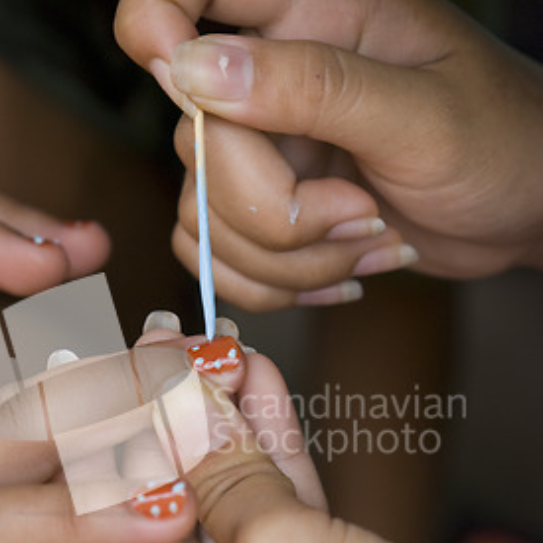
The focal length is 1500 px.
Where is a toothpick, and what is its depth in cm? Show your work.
Pixel: (204, 233)
Endpoints: (198, 109), (210, 338)
Size in the image = √((210 − 198)² + (338 − 109)²) = 229 px
Actual size ≈ 4.8 cm
Distance = focal length × actual size ÷ size in the image = 1500 × 4.8 ÷ 229 = 31.4 cm
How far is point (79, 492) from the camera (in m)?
0.27
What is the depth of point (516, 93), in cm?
35.0
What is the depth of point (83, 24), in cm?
40.8
